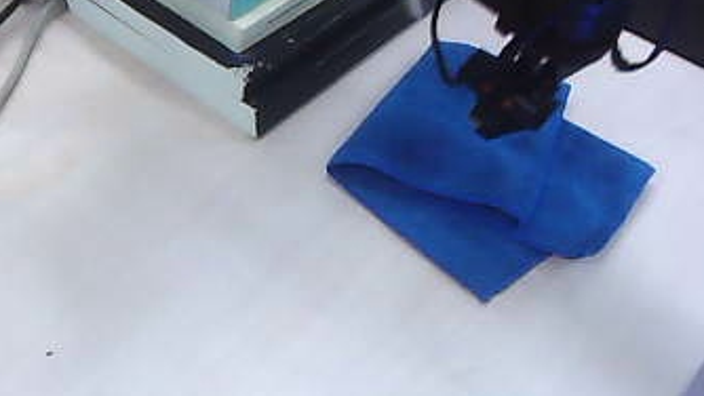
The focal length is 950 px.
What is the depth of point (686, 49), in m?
0.78
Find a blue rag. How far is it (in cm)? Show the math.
Pixel: (485, 207)
Edge pixels: (396, 84), (589, 254)
Span in the image = sqrt((589 - 396)^2 + (254 - 84)^2) = 257 px
Real span: about 18.7 cm
Distance = focal length * real span / span in the image = 950 * 18.7 / 257 = 69.1 cm
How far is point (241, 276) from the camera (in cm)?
62.2
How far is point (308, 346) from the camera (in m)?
0.59
